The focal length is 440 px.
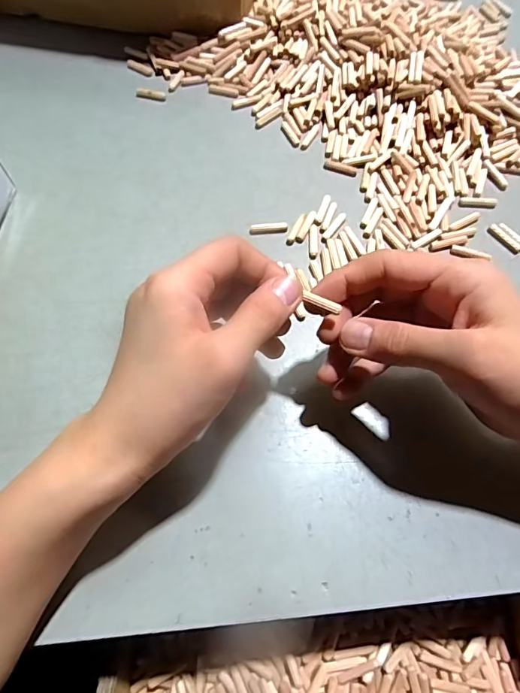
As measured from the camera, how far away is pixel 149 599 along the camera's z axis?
9.47 inches

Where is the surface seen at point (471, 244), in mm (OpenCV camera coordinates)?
(164, -79, 341)

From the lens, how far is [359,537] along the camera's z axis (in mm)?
254

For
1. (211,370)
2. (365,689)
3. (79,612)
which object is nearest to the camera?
(211,370)

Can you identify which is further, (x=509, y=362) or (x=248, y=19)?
(x=248, y=19)

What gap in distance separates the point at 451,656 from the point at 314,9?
1.839 ft

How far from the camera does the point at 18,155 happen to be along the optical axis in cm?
38.1

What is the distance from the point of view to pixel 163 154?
38.8 cm

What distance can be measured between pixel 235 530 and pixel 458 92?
39.0cm

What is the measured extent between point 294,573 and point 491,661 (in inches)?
7.56

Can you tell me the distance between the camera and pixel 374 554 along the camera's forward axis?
25.1 cm

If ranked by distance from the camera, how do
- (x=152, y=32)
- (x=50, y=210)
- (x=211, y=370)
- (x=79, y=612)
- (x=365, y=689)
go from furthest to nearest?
1. (x=152, y=32)
2. (x=50, y=210)
3. (x=365, y=689)
4. (x=79, y=612)
5. (x=211, y=370)

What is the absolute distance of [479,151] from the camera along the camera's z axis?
1.229 ft

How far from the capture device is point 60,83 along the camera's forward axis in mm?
425

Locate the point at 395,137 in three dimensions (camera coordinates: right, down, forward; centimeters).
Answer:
(11.6, -17.8, 37.6)

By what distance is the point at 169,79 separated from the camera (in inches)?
16.75

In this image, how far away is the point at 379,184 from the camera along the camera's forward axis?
1.206ft

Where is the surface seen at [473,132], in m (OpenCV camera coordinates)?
(0.183, -0.183, 0.375)

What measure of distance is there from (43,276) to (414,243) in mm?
282

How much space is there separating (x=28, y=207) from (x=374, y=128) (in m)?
0.302

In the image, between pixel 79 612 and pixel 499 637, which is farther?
pixel 499 637

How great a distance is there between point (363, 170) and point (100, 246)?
0.226 meters
